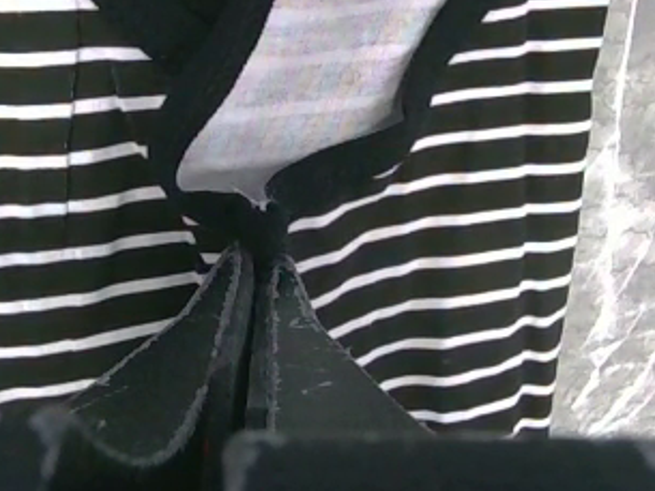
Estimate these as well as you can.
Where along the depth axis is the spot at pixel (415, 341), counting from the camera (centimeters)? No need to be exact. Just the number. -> 20
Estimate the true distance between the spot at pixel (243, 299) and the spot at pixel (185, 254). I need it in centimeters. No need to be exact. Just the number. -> 6
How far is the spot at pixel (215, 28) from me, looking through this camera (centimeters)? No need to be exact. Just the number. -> 16
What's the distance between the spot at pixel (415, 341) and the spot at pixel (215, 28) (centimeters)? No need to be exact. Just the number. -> 9
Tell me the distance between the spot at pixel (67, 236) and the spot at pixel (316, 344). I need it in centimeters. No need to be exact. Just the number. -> 8
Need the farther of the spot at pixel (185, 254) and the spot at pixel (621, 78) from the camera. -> spot at pixel (621, 78)
